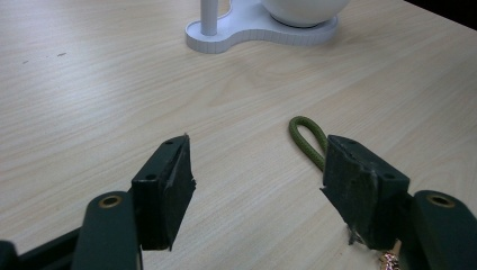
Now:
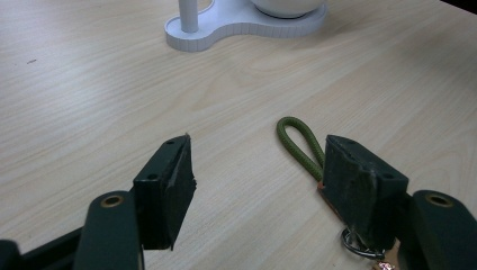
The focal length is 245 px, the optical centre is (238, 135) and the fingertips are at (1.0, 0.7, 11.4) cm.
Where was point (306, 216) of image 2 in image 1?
[316, 208]
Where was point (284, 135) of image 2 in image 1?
[296, 133]
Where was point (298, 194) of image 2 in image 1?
[308, 187]
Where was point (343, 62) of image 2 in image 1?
[353, 70]
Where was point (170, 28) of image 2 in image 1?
[190, 31]
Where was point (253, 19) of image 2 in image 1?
[269, 27]
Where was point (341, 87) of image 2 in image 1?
[351, 93]
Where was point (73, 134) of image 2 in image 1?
[84, 126]
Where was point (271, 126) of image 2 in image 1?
[284, 124]
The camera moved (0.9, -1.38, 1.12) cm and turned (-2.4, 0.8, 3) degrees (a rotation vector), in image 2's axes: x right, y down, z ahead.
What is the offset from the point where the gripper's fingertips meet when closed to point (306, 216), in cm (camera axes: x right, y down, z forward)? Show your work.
In image 1: (316, 208)
Lens distortion: small
With the camera's turn undone = (316, 208) rotated by (2.4, -0.8, -3) degrees = (315, 193)
Disparity in y = 193 - 216 = -23 px
Pixels from centre = 193 - 135 = 58 px
Depth = (focal length * move down - pixels from centre * move ahead) / disparity = (245 * (-1.38) - 58 * 1.12) / (-23) = (-338.1 - 64.96) / (-23) = -403.06 / (-23) = 17.5 cm
Right of the camera = (x - centre x) * depth / focal length = (306 - 238) * 17.5 / 245 = 4.9 cm
Down from the camera = (y - centre y) * depth / focal length = (216 - 135) * 17.5 / 245 = 5.8 cm
Offset = (right, down, depth) - fingertips = (4.9, 5.8, 17.5) - (1.0, 0.7, 11.4) = (3.9, 5.1, 6.1) cm
Between the fingers? no
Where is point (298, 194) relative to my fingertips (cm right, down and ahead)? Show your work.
In image 1: (308, 187)
Lens distortion: small
With the camera's turn undone = (308, 187) rotated by (2.4, -0.8, -3) degrees = (306, 173)
Disparity in y = 173 - 194 = -21 px
Pixels from centre = 173 - 135 = 38 px
Depth = (focal length * move down - pixels from centre * move ahead) / disparity = (245 * (-1.38) - 38 * 1.12) / (-21) = (-338.1 - 42.56) / (-21) = -380.66 / (-21) = 18.1 cm
Right of the camera = (x - centre x) * depth / focal length = (298 - 238) * 18.1 / 245 = 4.4 cm
Down from the camera = (y - centre y) * depth / focal length = (194 - 135) * 18.1 / 245 = 4.4 cm
Offset = (right, down, depth) - fingertips = (4.4, 4.4, 18.1) - (1.0, 0.7, 11.4) = (3.4, 3.7, 6.7) cm
Between the fingers? no
